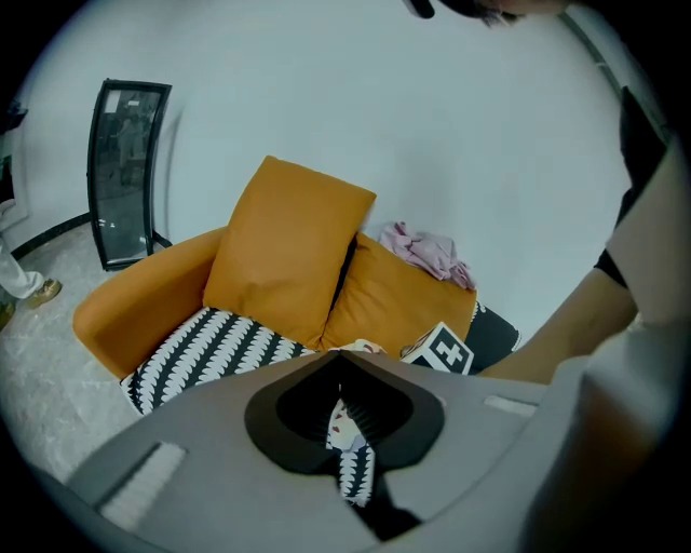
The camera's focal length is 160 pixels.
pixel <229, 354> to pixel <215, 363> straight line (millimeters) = 40
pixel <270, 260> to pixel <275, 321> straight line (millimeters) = 155
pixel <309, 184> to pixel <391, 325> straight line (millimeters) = 473
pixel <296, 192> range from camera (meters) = 0.42
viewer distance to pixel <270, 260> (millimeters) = 374
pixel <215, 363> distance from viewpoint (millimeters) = 291
